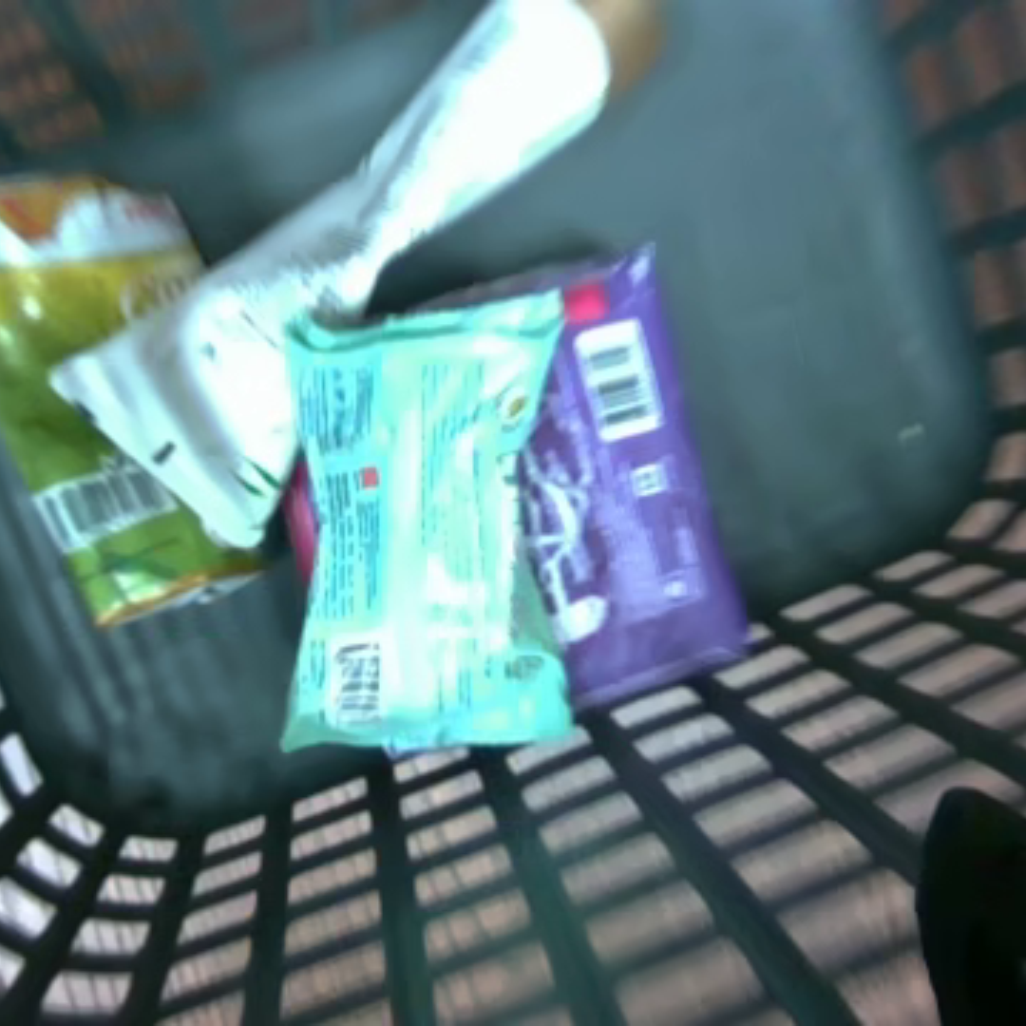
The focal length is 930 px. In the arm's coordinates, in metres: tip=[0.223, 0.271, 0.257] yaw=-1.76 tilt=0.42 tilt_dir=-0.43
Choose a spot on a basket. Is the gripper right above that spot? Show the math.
Basket: at (981, 200)
Spot straight below the gripper: (364, 604)
Error right in the picture ≈ 0.199 m
Error up in the picture ≈ 0.128 m
Picture right, in the arm's axes = (cos(yaw), sin(yaw)) = (cos(-1.76), sin(-1.76)) = (-0.188, -0.982)
Picture up, in the arm's axes = (-sin(yaw), cos(yaw)) = (0.982, -0.188)
Move = error right × picture right + error up × picture up = 0.199 × (-0.188, -0.982) + 0.128 × (0.982, -0.188) = (0.088, -0.219) m
New position = tip + move = (0.223, 0.271) + (0.088, -0.219) = (0.311, 0.052) m
Length of the move = √(0.088² + (-0.219)²) = 0.236 m
Lined up (within 0.02 m)? 0.236 ≥ 0.02, so no
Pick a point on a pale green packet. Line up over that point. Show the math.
Pale green packet: at (431, 671)
Spot straight below the gripper: (364, 604)
Error right in the picture ≈ 0.019 m
Error up in the picture ≈ -0.018 m
Picture right, in the arm's axes = (cos(yaw), sin(yaw)) = (cos(-1.76), sin(-1.76)) = (-0.188, -0.982)
Picture up, in the arm's axes = (-sin(yaw), cos(yaw)) = (0.982, -0.188)
Move = error right × picture right + error up × picture up = 0.019 × (-0.188, -0.982) + (-0.018) × (0.982, -0.188) = (-0.021, -0.015) m
New position = tip + move = (0.223, 0.271) + (-0.021, -0.015) = (0.202, 0.256) m
Length of the move = √((-0.021)² + (-0.015)²) = 0.026 m
Lined up before the move (within 0.02 m)? 0.026 ≥ 0.02, so no
